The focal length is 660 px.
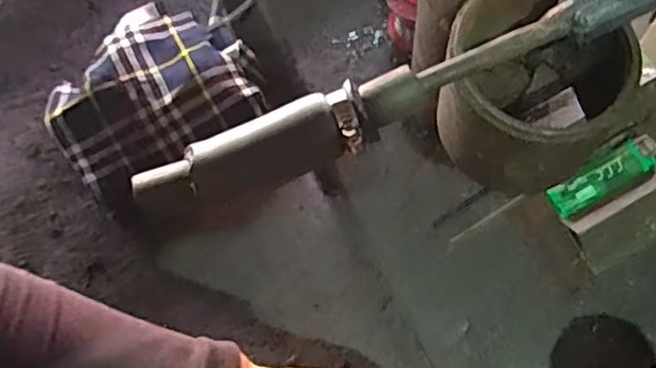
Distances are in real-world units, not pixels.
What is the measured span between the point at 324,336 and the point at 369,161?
14.4cm

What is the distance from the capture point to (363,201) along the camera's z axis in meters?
0.526

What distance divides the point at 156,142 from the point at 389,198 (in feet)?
0.625

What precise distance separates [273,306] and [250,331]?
0.025 meters

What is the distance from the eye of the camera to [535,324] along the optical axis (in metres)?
0.471

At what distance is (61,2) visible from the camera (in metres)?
0.634

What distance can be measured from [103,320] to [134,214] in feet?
0.591

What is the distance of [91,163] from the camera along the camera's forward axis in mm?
549

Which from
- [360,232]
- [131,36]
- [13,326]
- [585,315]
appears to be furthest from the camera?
[131,36]

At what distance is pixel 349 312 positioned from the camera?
1.627 feet

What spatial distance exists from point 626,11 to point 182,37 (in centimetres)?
39.6

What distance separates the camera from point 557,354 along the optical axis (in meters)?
0.462

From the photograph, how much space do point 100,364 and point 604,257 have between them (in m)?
0.303

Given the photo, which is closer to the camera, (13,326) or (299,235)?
(13,326)

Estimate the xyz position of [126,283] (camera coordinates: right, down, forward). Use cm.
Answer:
(-15.4, 7.7, 53.1)

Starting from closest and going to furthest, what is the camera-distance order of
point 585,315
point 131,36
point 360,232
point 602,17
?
point 602,17 → point 585,315 → point 360,232 → point 131,36

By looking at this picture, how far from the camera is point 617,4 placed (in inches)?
10.81

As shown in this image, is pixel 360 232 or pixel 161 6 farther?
pixel 161 6

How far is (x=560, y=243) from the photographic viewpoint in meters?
0.473

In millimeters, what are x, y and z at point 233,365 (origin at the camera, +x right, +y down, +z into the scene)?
(-53, 104, 386)

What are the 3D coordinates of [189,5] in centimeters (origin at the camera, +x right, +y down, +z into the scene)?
(-12.2, -16.1, 61.2)

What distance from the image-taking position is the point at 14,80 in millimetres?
618

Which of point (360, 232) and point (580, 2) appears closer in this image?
point (580, 2)
